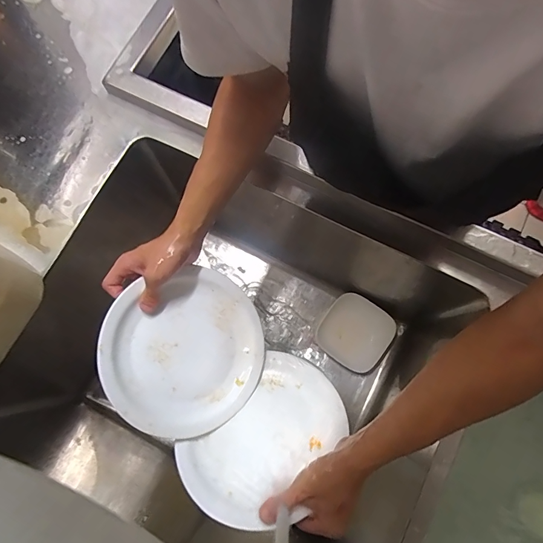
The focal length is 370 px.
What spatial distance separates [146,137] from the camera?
0.61 meters

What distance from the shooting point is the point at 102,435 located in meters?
0.81

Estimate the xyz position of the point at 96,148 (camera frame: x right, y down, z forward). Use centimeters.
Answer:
(-28.6, -20.1, 60.8)

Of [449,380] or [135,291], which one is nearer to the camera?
[449,380]

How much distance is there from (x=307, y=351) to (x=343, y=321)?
11.2 centimetres

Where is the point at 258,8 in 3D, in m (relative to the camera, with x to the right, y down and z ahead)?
(-0.008, -0.165, 0.234)

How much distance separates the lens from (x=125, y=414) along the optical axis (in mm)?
471

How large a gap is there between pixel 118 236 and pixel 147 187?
4.06 inches

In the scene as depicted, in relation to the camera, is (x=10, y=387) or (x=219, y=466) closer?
(x=219, y=466)

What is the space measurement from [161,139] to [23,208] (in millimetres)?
241

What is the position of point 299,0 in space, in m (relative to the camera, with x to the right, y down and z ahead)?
(0.016, -0.158, 0.218)

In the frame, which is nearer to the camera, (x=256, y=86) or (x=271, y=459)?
(x=256, y=86)

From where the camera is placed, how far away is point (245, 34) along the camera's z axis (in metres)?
0.26

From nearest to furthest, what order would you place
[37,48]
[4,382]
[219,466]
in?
1. [219,466]
2. [4,382]
3. [37,48]

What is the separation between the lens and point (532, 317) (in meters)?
0.31

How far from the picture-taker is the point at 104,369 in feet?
1.53

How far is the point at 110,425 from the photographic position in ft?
2.71

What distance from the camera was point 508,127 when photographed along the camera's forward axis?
0.24 meters

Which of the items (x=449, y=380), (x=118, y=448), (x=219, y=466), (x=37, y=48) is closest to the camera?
(x=449, y=380)

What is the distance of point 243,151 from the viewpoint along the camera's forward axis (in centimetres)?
47.8

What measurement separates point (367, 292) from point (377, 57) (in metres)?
0.66

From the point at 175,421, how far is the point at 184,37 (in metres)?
0.44

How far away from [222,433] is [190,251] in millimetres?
257
